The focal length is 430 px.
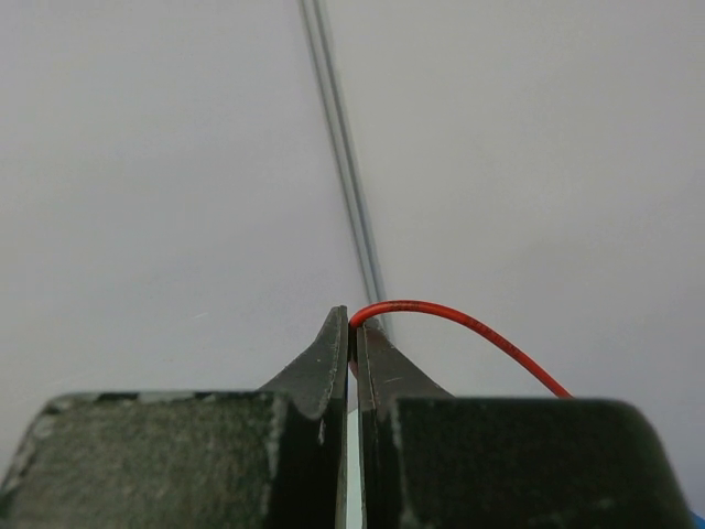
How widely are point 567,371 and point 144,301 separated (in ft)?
1.991

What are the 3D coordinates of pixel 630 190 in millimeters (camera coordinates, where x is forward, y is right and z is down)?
(400, 256, -72)

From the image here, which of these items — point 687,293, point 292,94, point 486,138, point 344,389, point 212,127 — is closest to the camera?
point 344,389

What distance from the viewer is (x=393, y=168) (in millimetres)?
675

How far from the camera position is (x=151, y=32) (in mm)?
555

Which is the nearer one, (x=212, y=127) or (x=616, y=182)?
(x=616, y=182)

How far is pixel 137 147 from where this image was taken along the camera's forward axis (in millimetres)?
583

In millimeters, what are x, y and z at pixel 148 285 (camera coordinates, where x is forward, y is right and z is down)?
(641, -313, 28)

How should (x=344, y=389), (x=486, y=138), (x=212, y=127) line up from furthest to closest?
1. (x=212, y=127)
2. (x=486, y=138)
3. (x=344, y=389)

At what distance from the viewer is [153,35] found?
1.828 feet

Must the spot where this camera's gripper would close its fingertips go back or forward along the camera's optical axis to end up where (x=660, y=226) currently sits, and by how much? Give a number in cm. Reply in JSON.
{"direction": "forward", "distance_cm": 24.2}

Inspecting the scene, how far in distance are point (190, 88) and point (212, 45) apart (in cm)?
6.8

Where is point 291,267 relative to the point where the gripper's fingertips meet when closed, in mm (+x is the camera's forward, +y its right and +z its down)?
(620, -117, -17)

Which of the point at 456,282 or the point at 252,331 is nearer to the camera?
the point at 456,282

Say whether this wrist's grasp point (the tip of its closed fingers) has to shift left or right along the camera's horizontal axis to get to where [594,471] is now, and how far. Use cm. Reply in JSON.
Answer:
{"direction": "right", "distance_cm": 1.8}

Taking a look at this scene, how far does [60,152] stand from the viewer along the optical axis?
21.13 inches

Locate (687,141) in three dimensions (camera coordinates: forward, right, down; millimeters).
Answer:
(349, 271, -103)

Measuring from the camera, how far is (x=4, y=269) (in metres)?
0.538

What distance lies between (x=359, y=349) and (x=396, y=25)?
554 mm

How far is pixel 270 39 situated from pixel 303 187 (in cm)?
23.1

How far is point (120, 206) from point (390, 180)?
1.309 feet

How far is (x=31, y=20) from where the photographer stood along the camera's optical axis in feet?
1.606

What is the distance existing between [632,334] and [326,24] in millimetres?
584

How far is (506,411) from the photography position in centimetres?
3.3

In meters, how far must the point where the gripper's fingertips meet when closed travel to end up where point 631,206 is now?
0.373

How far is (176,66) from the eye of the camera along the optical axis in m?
0.582
